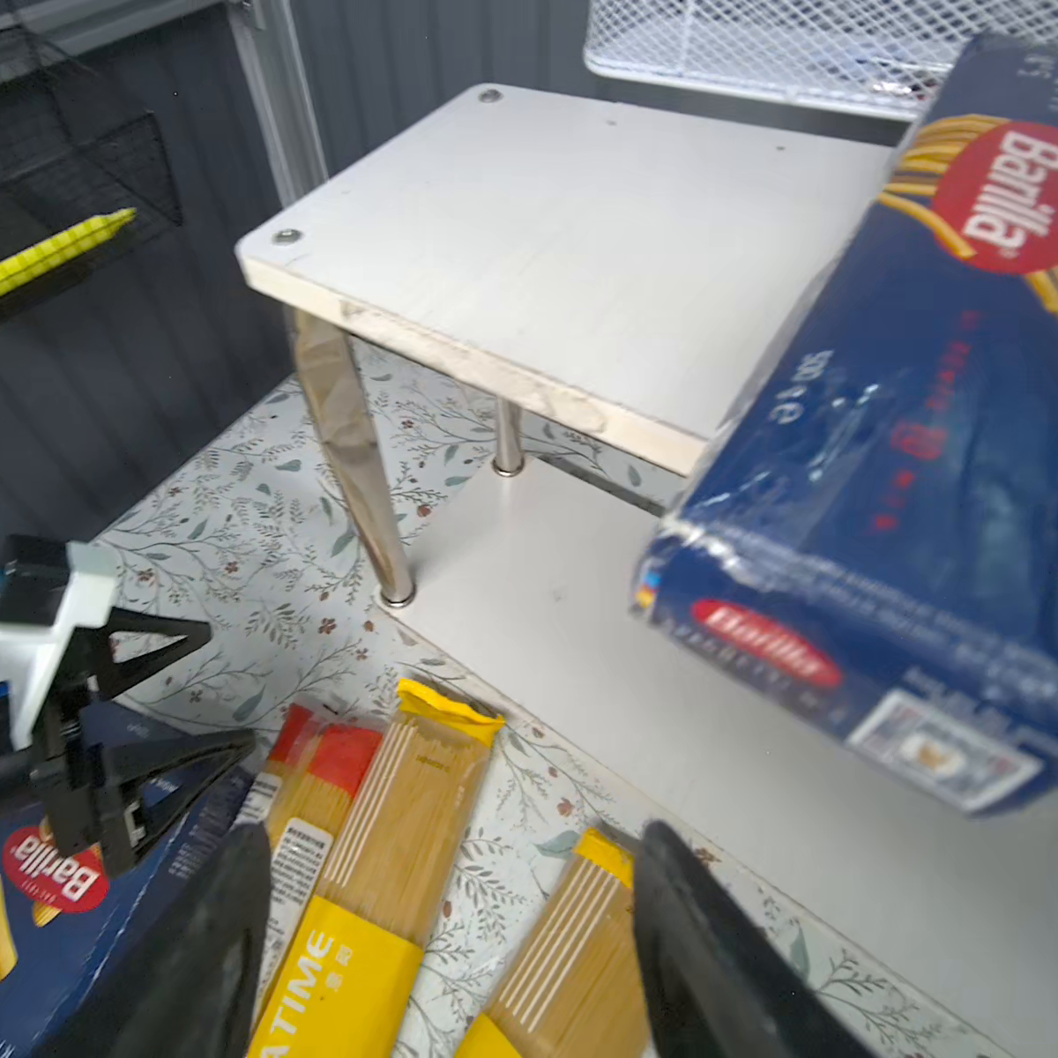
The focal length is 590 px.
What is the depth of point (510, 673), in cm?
43.2
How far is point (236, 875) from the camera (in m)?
0.077
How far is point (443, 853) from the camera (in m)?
0.410
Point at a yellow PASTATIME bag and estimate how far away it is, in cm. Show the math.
Location: (350, 972)
Edge pixels: (280, 975), (401, 1019)
Size in pixels = √((401 - 280)² + (1019 - 975)²) = 129 px
True size ≈ 7.9 cm
Depth = focal length · true size / size in pixels = 590 · 7.9 / 129 = 36.1 cm
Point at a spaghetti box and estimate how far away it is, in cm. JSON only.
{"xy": [890, 553], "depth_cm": 9.9}
